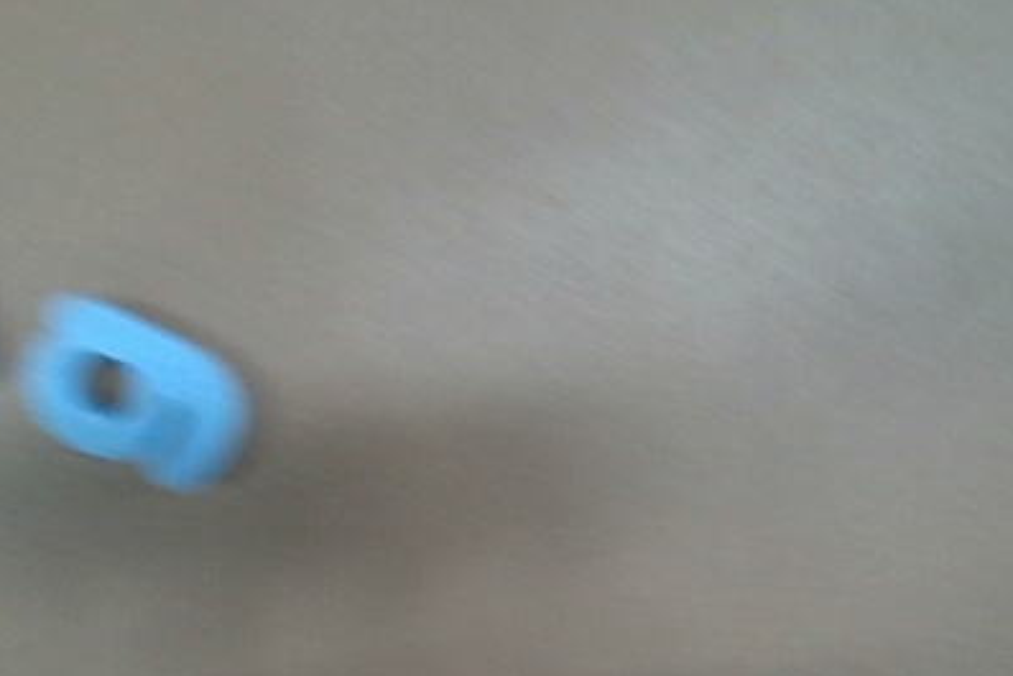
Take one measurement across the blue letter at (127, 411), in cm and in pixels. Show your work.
Actual size: about 2.4 cm
Edge pixels: (106, 457), (166, 330)
Apparent size = sqrt((166 - 106)^2 + (457 - 330)^2) = 140 px
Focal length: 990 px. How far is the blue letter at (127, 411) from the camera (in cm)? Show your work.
Distance = focal length * actual size / apparent size = 990 * 2.4 / 140 = 17.0 cm
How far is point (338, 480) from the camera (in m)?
0.171
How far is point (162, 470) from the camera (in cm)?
16.6
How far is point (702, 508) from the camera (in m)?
0.171
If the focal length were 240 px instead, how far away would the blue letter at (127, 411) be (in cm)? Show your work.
Distance = focal length * actual size / apparent size = 240 * 2.4 / 140 = 4.1 cm
